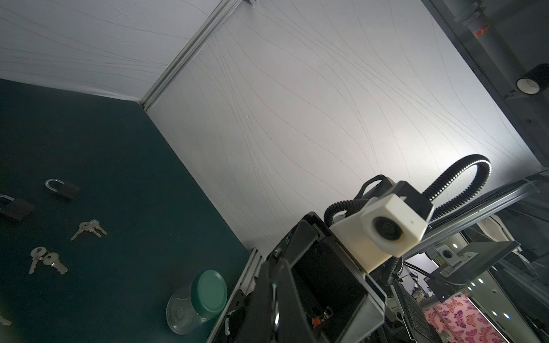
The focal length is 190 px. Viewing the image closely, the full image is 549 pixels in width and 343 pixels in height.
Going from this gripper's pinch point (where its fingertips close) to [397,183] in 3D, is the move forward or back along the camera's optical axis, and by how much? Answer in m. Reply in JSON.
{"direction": "forward", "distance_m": 0.058}

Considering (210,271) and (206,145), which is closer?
(210,271)

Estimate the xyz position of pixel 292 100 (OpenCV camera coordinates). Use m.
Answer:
(0.078, -0.215, 0.698)

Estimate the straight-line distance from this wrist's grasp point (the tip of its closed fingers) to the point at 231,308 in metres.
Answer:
0.574

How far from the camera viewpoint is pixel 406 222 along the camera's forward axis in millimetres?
132

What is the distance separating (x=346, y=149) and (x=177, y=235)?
600 millimetres

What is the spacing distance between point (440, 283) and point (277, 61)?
81.0cm

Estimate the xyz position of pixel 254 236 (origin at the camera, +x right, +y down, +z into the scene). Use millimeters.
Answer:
(-67, 281, 804)

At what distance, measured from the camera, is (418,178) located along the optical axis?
0.647 m

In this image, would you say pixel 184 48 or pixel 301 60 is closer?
pixel 301 60

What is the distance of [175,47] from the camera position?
0.705m

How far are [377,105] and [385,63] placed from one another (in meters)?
0.123

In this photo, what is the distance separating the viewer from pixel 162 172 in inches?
25.41

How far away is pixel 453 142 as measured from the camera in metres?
0.612

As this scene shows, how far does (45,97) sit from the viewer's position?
18.96 inches

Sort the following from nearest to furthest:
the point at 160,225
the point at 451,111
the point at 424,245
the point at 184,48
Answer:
the point at 160,225, the point at 451,111, the point at 424,245, the point at 184,48

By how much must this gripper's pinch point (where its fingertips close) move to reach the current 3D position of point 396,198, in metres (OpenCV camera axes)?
(0.091, -0.028, 0.045)

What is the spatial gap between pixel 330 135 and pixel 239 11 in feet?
1.754

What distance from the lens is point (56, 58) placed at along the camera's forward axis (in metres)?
0.482

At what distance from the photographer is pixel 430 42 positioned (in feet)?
1.934

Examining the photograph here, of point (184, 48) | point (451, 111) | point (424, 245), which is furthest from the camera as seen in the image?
point (184, 48)

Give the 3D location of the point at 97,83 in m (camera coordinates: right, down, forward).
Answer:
(-0.551, -0.239, 0.609)

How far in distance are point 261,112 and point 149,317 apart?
0.617 m

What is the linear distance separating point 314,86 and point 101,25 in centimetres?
61.9

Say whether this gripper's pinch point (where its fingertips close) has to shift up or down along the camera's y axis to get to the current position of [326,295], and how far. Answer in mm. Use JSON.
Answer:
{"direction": "down", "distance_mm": 68}

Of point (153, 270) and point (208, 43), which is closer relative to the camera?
point (153, 270)

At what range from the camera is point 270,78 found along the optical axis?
70.6 cm
